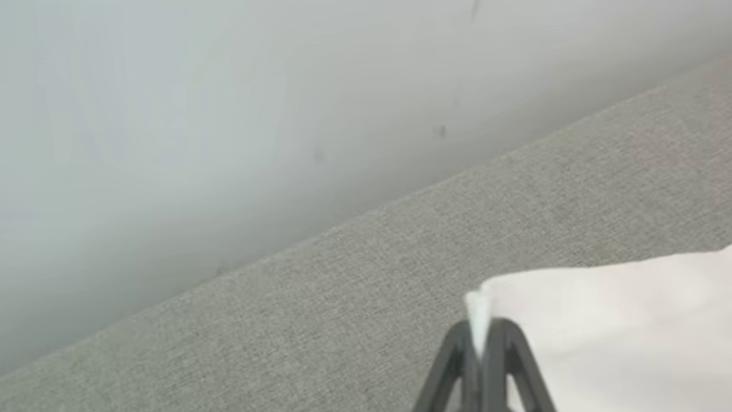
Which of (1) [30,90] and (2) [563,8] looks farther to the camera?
(2) [563,8]

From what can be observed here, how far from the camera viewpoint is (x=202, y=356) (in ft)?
0.809

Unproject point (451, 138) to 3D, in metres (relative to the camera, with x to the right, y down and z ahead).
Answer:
(0.064, -0.049, 0.459)

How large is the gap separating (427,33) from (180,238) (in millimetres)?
203

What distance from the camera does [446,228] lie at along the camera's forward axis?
282 mm

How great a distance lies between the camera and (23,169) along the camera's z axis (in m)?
0.346

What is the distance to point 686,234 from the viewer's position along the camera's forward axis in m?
0.260

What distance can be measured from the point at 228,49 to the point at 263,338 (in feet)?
0.577

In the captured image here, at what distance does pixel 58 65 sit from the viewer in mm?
325

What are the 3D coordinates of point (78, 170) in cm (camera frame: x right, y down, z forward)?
(-15.1, -1.7, 35.9)

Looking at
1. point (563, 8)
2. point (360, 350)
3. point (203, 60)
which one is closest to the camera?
point (360, 350)

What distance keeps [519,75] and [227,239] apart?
0.236 m

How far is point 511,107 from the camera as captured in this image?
466 millimetres

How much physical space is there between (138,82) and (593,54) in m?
0.316

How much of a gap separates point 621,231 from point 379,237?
0.364 feet

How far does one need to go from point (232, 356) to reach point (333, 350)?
4.0 centimetres

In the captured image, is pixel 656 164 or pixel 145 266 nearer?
pixel 656 164

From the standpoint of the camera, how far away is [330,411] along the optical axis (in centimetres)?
21.8

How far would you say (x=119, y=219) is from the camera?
15.25 inches

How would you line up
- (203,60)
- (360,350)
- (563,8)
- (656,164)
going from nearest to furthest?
(360,350)
(656,164)
(203,60)
(563,8)

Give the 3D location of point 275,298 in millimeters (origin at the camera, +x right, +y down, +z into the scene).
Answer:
(-37, 39, 264)

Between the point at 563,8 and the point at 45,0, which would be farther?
the point at 563,8

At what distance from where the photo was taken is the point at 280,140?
407mm
